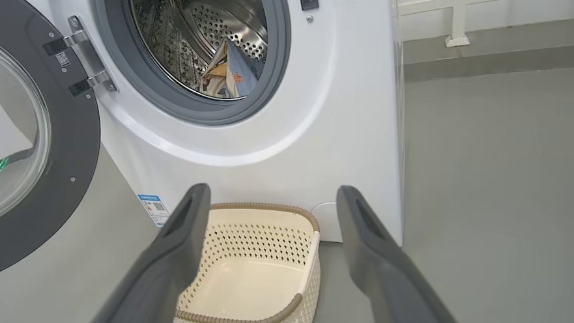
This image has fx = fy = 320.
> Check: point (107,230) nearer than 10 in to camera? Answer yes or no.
no
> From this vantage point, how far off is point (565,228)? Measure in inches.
20.6 in
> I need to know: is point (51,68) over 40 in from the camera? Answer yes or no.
no
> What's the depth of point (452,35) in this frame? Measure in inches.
33.3 in
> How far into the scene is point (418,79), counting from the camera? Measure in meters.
0.932 m
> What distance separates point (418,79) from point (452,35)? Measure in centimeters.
14.0 cm
